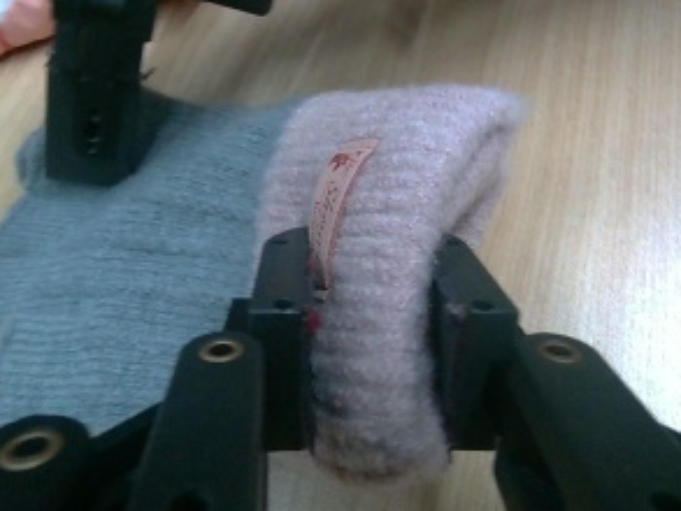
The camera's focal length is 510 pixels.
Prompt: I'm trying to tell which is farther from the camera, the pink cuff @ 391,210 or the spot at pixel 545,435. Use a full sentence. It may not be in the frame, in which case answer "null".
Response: Of the pair the pink cuff @ 391,210 and the spot at pixel 545,435, the one farther out is the pink cuff @ 391,210.

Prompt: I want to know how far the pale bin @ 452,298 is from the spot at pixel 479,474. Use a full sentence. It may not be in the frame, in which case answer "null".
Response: null

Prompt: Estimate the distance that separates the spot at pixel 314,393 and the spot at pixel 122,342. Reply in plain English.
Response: Straight-line distance, the spot at pixel 314,393 to the spot at pixel 122,342: 5.5 cm.

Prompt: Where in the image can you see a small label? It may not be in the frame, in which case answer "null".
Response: 333,203

